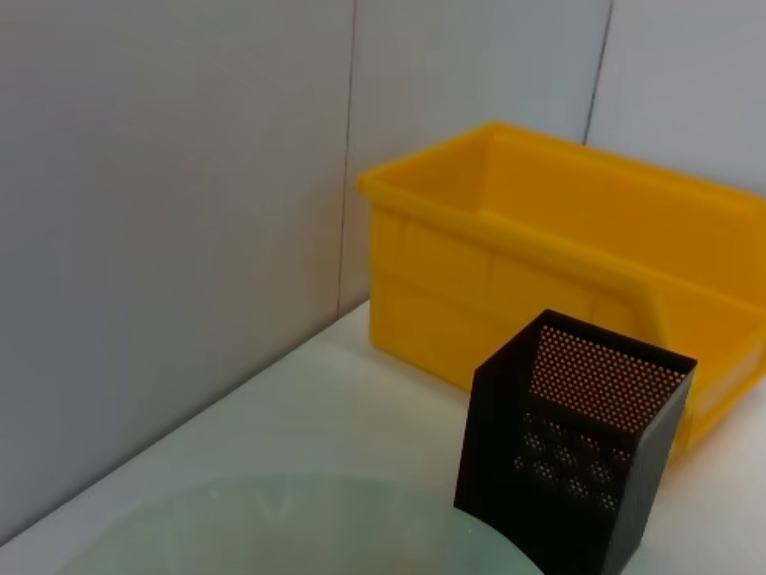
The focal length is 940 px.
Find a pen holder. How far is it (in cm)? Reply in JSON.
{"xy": [546, 412], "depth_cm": 39.0}
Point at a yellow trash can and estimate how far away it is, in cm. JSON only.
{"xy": [642, 232], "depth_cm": 58.5}
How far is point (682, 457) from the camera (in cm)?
53.8
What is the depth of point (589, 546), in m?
0.408
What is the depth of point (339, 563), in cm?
42.4
